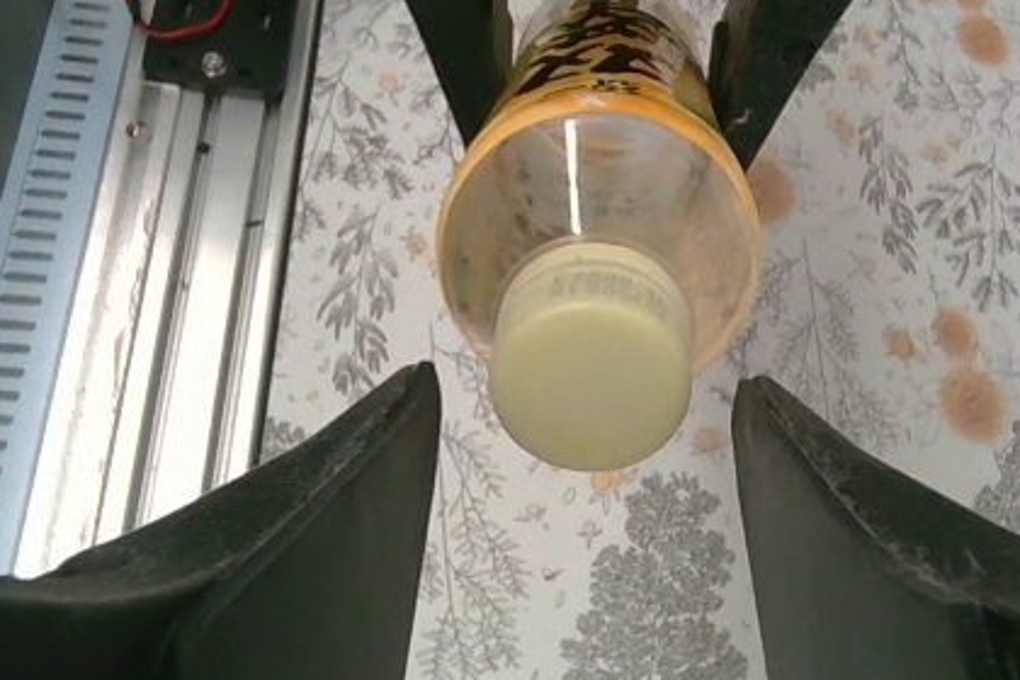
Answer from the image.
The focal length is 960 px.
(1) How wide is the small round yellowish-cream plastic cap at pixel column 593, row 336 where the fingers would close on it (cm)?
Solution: 2.8
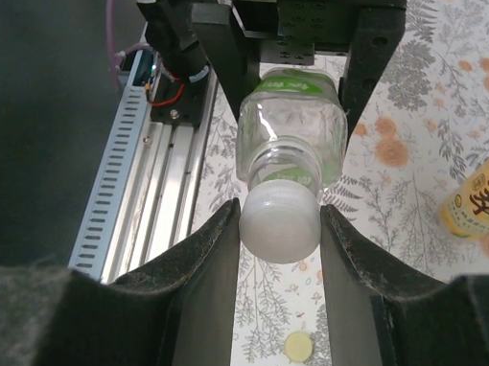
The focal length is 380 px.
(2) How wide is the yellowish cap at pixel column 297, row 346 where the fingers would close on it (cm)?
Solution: 3.0
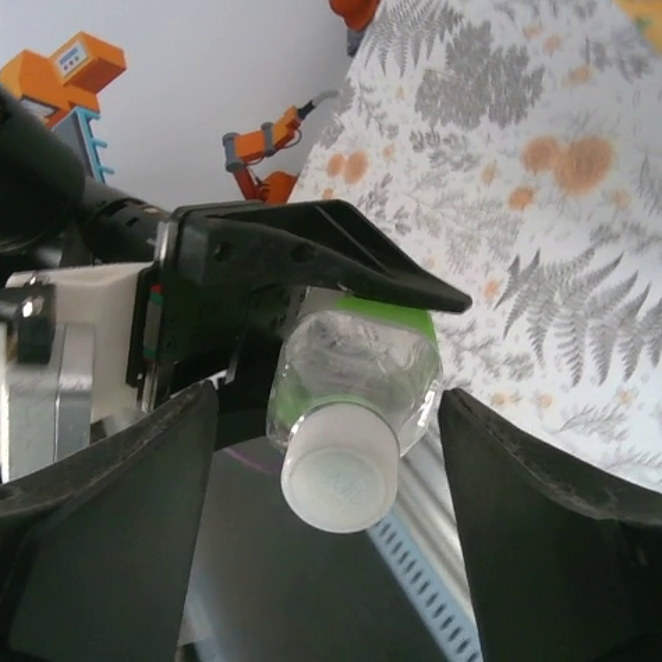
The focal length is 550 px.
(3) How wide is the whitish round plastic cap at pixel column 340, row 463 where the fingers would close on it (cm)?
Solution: 3.3
